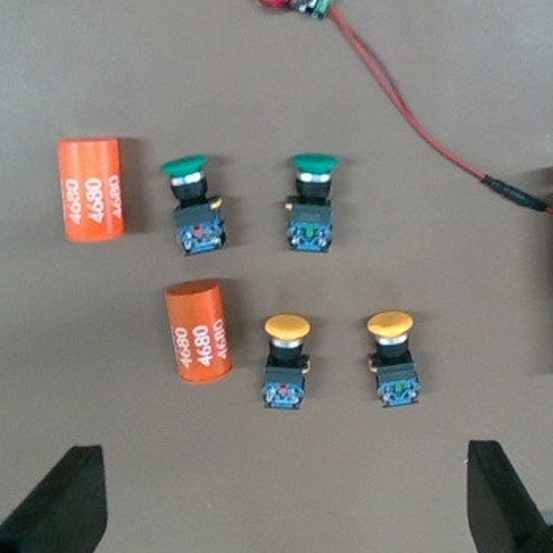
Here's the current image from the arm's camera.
Q: Which way in the frame, right or left, does the orange cylinder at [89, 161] need to be nudged to align with the gripper? Answer in JSON.
A: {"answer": "right"}
Q: What horizontal direction, left or right, takes the orange cylinder to the yellow button at [286, 328] in this picture? Answer in JSON.
A: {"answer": "right"}
Q: In the image, should the yellow button at [286, 328] move up or down to reach the orange cylinder? Answer in JSON.
A: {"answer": "up"}
Q: Which horizontal direction does the orange cylinder take toward the green-capped button at [312, 162] in this image, right or left? Answer in JSON.
A: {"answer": "right"}
